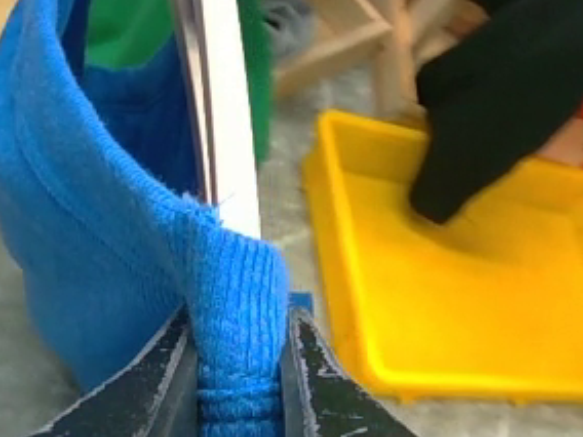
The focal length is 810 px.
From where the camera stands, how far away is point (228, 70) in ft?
0.480

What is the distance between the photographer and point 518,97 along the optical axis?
2.113 ft

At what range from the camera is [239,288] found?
118 mm

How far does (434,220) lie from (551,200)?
19.0 cm

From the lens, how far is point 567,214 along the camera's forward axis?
0.887 meters

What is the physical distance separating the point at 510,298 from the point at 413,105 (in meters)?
0.207

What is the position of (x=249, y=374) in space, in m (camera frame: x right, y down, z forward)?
(-0.006, 0.022, 0.115)

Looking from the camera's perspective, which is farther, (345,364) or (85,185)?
(345,364)

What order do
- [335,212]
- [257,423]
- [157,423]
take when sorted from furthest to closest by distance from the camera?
[335,212], [257,423], [157,423]

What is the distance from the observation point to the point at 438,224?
0.745m

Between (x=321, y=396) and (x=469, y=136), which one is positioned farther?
(x=469, y=136)

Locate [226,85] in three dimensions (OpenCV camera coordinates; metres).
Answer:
(-0.012, -0.024, 0.144)

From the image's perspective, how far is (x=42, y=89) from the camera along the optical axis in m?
0.171

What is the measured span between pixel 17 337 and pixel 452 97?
0.412 meters

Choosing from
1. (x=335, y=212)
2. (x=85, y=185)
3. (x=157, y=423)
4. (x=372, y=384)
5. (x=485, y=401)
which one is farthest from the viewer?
(x=485, y=401)

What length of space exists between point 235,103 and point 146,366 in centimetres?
5.3

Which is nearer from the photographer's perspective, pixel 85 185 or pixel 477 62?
pixel 85 185

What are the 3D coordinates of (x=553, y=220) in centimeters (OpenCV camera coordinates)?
(28.3, 0.2, 87.2)

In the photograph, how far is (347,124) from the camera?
2.283 feet

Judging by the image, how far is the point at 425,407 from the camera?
657 millimetres

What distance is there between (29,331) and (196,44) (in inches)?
15.91

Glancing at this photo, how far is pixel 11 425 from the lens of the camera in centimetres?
48.9

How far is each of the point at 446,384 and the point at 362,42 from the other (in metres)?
0.353
